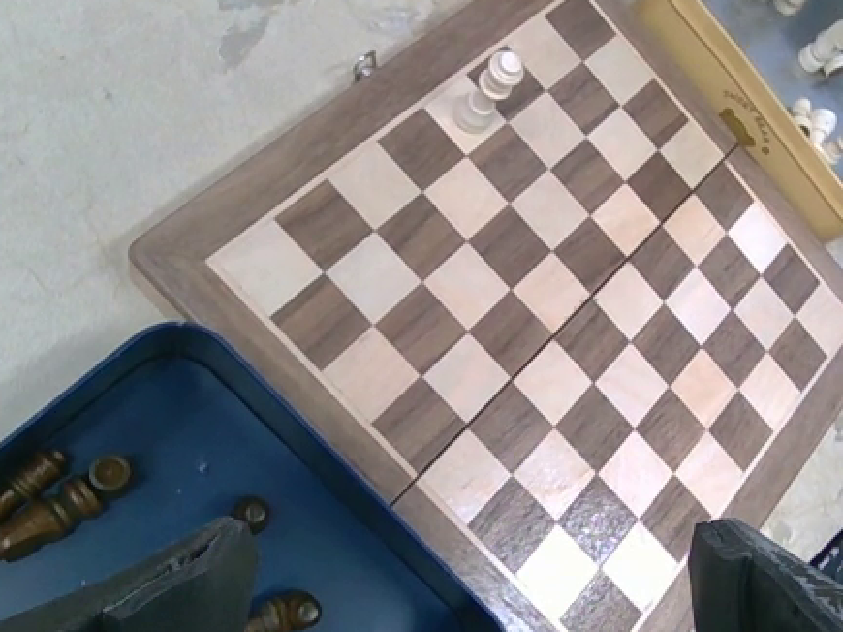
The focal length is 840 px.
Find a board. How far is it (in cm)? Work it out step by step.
Pixel: (551, 316)
Opposite edges: (341, 96), (762, 520)
Size in the image = sqrt((762 - 341)**2 + (520 - 96)**2) = 598 px
Real size ~ 28.4 cm
Distance from the camera = focal length * real size / size in the image = 840 * 28.4 / 598 = 39.9 cm
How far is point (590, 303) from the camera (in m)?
0.400
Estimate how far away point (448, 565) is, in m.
0.345
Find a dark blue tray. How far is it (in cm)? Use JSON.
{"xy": [173, 408], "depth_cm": 33.1}
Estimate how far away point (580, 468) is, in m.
0.381
